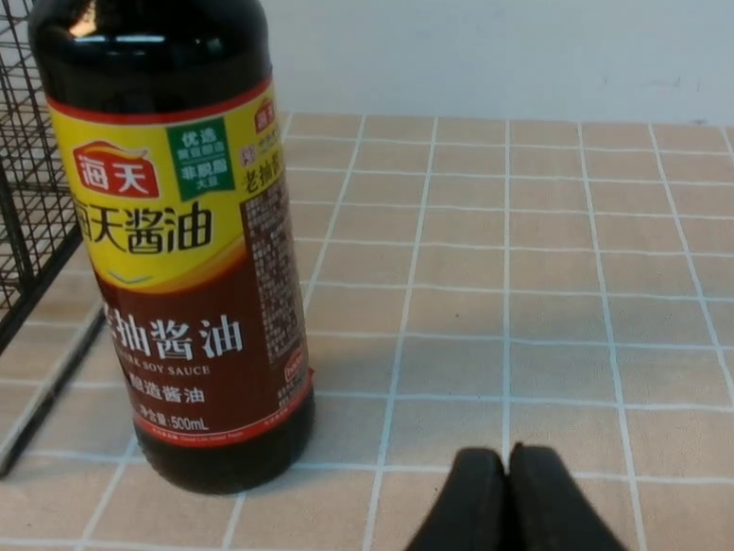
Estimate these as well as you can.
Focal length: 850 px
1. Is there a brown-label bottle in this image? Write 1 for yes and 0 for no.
1
